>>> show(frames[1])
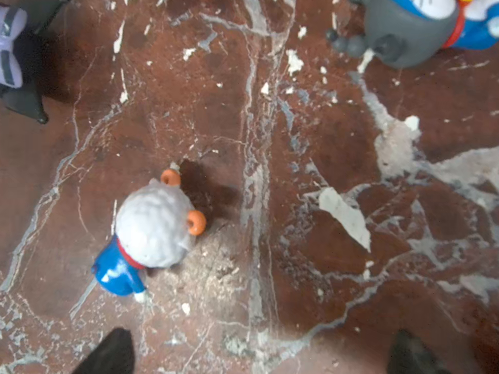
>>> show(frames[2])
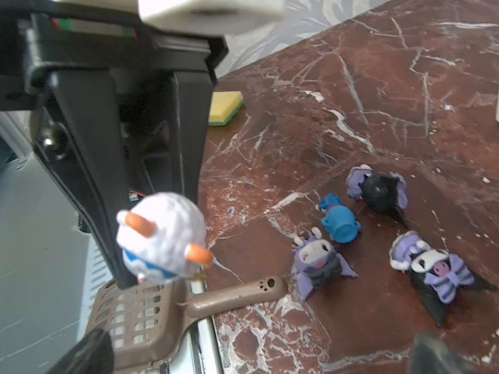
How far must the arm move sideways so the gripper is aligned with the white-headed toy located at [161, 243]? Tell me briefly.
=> Close to 0.029 m to the left.
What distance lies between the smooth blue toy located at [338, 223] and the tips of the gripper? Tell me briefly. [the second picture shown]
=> About 0.236 m from the smooth blue toy located at [338, 223].
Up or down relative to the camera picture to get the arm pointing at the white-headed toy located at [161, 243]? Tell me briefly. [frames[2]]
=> That's a move up.
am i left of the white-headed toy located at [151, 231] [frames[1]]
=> No.
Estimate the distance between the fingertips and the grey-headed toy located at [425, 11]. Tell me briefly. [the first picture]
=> Around 0.105 m to the grey-headed toy located at [425, 11].
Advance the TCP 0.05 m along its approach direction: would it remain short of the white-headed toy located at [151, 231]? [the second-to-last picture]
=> No.
